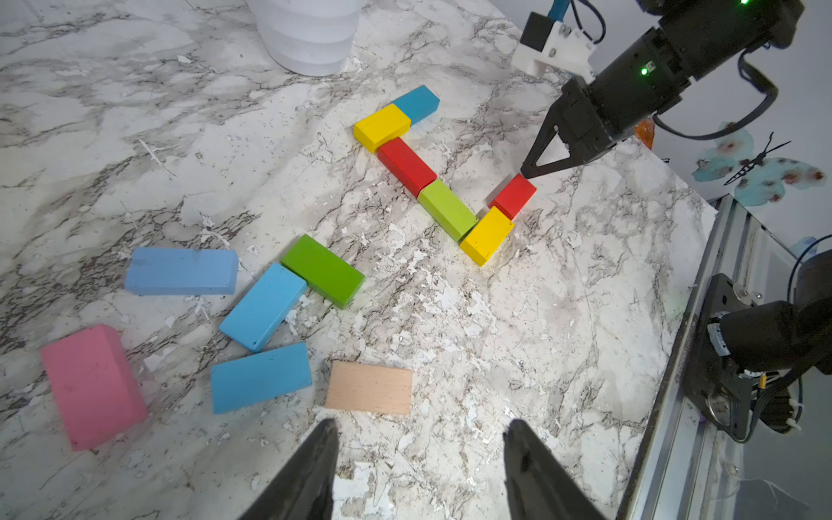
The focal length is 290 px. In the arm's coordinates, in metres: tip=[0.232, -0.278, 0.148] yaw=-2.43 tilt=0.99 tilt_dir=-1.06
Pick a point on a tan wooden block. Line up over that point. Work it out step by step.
Tan wooden block: pixel (368, 387)
Spot straight below the gripper: (365, 431)
Offset right in the image ≈ -0.002 m
Offset up in the image ≈ 0.025 m
Image right, in the arm's axes = (cos(yaw), sin(yaw)) = (cos(-2.43), sin(-2.43)) = (-0.757, -0.653)
Image up, in the arm's axes = (-sin(yaw), cos(yaw)) = (0.653, -0.757)
Move = offset right × image right + offset up × image up = -0.002 × (-0.757, -0.653) + 0.025 × (0.653, -0.757) = (0.018, -0.018) m
Target = tip + move = (0.232, -0.278) + (0.018, -0.018) = (0.250, -0.296) m
Distance to move = √(0.018² + (-0.018)²) = 0.025 m
Lined up to begin with (within 0.02 m)? 0.025 ≥ 0.02, so no
